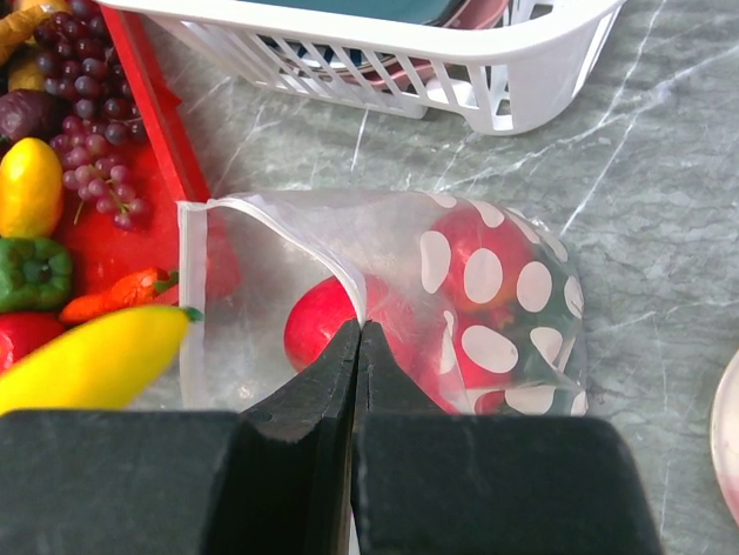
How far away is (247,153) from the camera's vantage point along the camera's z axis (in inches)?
17.50

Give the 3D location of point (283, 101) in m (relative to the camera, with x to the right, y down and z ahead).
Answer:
(-0.082, -0.168, 0.441)

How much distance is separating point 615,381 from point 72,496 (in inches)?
14.02

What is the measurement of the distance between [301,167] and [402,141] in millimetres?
96

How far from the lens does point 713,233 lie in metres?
0.32

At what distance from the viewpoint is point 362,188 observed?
1.322ft

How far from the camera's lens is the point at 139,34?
483 mm

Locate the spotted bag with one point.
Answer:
[486,302]

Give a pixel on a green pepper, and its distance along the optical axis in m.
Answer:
(28, 273), 0.433 m

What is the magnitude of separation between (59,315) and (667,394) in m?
0.53

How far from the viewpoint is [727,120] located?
32.6 cm

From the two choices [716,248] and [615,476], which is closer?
[615,476]

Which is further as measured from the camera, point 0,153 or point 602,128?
point 0,153

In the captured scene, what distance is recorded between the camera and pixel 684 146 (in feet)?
1.09

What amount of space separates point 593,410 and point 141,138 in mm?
475

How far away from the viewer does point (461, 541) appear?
2.9cm

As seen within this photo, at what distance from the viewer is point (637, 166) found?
0.34 meters

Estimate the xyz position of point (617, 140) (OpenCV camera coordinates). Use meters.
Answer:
(0.190, -0.105, 0.346)

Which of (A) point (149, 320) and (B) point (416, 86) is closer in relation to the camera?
(A) point (149, 320)
